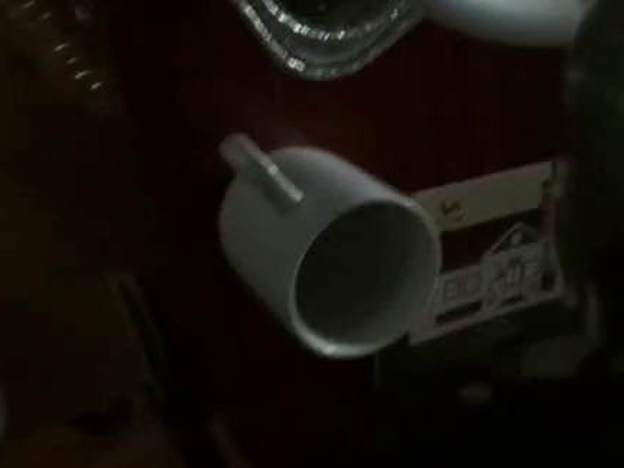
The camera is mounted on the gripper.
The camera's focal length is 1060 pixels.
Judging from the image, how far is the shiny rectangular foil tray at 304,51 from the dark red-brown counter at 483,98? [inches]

~7in

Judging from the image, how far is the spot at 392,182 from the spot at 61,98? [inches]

~8in

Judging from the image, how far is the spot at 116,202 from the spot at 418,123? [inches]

~8in

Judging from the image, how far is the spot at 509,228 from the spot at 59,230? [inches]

~11in

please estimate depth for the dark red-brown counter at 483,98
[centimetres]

~62cm

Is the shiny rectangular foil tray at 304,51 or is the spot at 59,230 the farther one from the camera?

the spot at 59,230

